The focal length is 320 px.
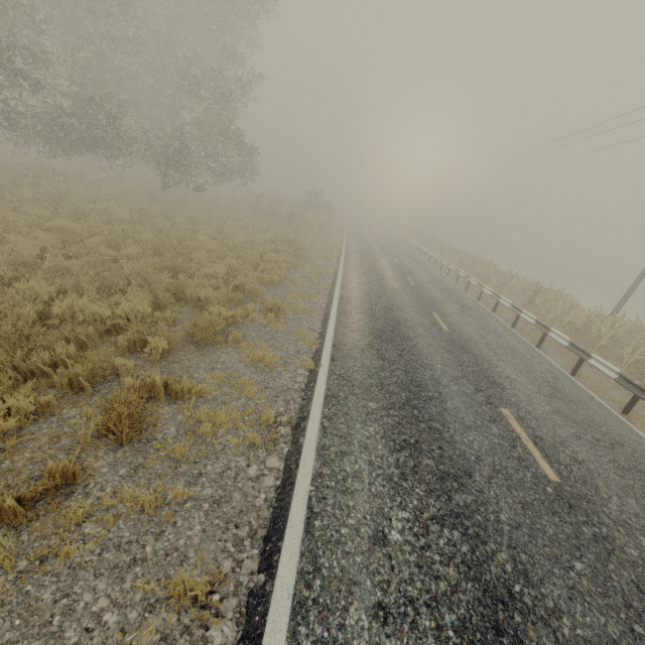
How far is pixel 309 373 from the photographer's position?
6207mm

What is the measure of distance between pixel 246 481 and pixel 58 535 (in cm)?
170

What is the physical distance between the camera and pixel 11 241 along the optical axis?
7.88 metres

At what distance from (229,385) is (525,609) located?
14.6 ft

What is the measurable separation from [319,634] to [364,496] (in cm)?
140

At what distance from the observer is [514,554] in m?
3.44

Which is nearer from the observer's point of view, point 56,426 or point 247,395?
point 56,426

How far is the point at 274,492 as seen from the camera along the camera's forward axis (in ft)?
12.1

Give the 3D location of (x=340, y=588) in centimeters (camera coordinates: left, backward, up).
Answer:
(-15, -280, -231)

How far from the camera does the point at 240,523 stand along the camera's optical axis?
3.25 meters

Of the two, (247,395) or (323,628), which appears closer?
(323,628)

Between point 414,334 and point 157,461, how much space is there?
718 cm

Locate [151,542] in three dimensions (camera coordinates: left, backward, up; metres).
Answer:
(1.55, -2.93, -2.00)

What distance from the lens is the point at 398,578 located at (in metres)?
2.96

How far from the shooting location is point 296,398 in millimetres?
5406

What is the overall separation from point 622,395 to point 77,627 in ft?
42.6

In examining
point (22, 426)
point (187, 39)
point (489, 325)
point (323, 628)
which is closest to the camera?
point (323, 628)

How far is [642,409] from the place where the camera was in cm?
901

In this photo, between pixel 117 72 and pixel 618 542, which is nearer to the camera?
pixel 618 542

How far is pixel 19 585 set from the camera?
2.45 metres

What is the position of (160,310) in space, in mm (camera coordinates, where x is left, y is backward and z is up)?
(3738, -7453, 268)

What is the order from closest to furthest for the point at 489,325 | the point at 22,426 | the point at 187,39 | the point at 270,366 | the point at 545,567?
the point at 545,567, the point at 22,426, the point at 270,366, the point at 489,325, the point at 187,39

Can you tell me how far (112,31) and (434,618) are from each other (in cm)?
2496
